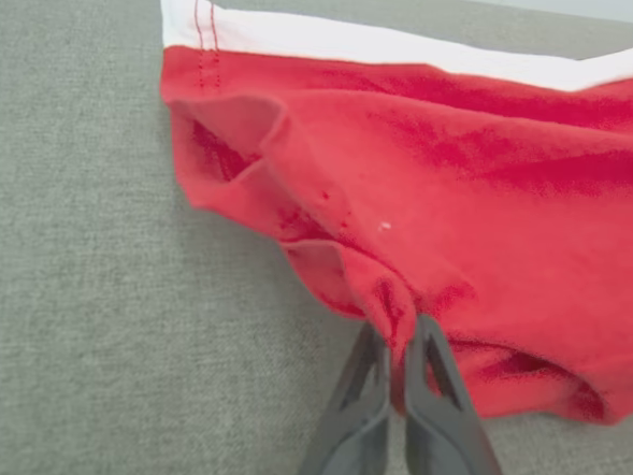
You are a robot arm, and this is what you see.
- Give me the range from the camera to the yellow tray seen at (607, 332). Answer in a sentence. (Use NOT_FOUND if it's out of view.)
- NOT_FOUND
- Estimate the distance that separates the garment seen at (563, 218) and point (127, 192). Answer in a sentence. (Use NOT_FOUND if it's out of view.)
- It's about 12.3 centimetres.
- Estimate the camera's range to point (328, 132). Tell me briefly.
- About 15.5 centimetres.
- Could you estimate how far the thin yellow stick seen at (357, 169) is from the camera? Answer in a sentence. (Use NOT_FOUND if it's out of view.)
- NOT_FOUND
